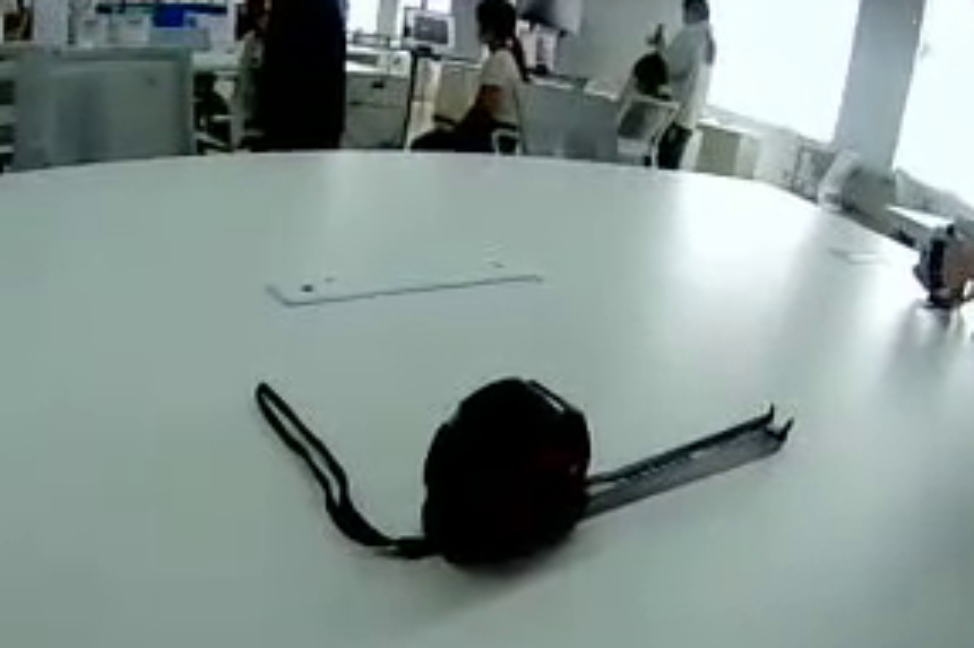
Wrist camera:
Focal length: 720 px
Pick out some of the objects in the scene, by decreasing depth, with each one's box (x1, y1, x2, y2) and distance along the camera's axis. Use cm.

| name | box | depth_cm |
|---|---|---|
| gray mesh chair | [14, 47, 193, 170] | 150.3 |
| black tape measure | [255, 377, 791, 567] | 32.9 |

